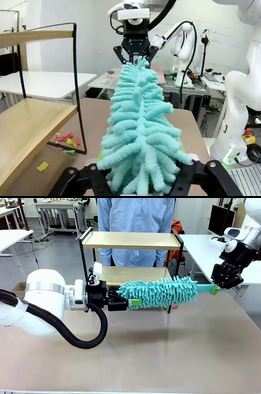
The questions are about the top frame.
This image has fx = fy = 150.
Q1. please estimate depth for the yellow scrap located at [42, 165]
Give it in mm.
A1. 344 mm.

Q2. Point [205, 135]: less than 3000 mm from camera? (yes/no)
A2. Yes.

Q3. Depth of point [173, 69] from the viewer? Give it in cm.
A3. 226.7 cm.

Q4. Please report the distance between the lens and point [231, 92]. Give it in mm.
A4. 503 mm.

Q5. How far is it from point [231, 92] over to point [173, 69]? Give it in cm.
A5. 185.7 cm.

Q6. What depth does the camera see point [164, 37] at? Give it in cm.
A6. 144.9 cm.

